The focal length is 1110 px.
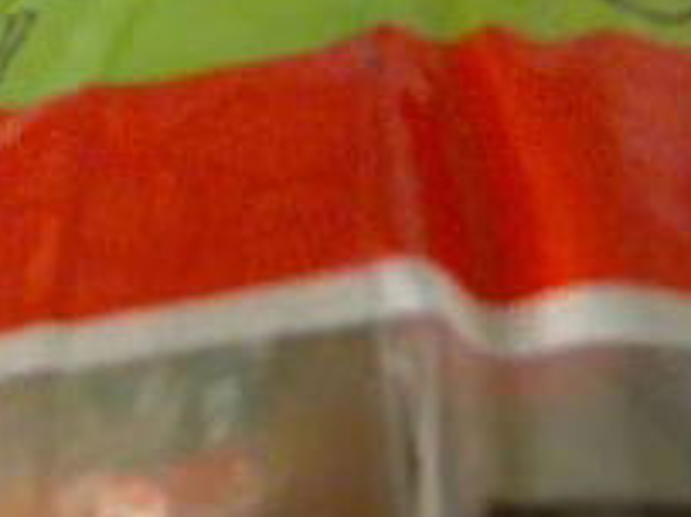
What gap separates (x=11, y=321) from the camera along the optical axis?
82mm

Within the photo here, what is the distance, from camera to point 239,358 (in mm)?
75

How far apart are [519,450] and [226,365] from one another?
2.0 centimetres

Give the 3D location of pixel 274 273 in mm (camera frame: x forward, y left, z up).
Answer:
(76, 5, -1)

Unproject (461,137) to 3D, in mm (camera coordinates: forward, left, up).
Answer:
(77, -8, 9)

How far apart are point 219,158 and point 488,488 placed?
3.1 centimetres

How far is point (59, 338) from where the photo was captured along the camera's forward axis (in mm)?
80

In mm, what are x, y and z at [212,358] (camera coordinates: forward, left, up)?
(76, 9, -6)

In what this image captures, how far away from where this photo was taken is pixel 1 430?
79 mm

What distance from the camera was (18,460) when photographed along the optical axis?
0.256 feet

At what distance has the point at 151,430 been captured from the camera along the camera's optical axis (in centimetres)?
7.6

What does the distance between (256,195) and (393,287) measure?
1.3 centimetres

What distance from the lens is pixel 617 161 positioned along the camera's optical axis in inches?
2.92

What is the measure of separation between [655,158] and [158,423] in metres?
0.038

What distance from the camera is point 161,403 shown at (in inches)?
2.99

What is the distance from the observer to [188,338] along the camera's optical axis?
77 mm
